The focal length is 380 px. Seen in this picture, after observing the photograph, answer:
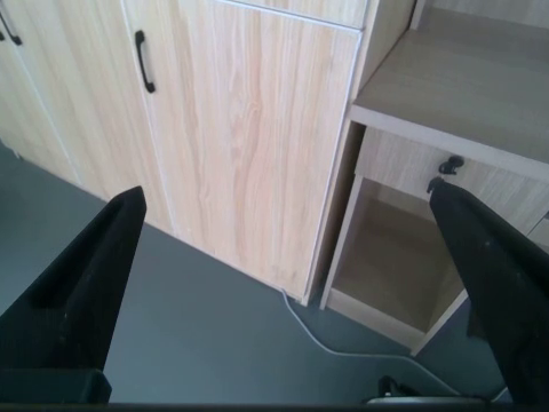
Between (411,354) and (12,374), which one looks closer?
(12,374)

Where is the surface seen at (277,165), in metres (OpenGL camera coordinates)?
(0.005, 0.078, -0.740)

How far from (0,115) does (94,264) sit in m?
1.37

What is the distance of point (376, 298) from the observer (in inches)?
39.68

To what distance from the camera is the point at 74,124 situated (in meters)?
0.97

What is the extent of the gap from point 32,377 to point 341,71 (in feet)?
1.85

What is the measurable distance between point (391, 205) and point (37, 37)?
1.05 m

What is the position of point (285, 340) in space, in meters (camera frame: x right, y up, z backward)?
(0.030, -0.374, -1.027)

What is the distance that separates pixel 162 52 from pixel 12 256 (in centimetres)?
89.4

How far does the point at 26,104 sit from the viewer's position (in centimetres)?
102.5

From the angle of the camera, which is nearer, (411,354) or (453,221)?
(453,221)

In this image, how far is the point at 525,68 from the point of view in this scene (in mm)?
682

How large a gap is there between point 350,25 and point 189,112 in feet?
1.21

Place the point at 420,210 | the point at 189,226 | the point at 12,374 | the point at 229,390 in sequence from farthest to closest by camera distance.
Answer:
the point at 420,210 > the point at 189,226 > the point at 229,390 > the point at 12,374

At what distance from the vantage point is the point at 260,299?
3.597 ft

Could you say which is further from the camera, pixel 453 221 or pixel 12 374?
pixel 453 221

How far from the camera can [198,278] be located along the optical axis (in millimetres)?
1126

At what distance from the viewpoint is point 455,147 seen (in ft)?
1.83

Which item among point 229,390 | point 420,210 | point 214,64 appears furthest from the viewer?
point 420,210

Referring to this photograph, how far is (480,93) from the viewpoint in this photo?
627 mm

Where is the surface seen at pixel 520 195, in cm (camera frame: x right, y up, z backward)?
(36.7, 1.6, -57.7)

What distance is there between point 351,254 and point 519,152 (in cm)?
60.2

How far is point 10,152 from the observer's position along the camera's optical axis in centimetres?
140.1
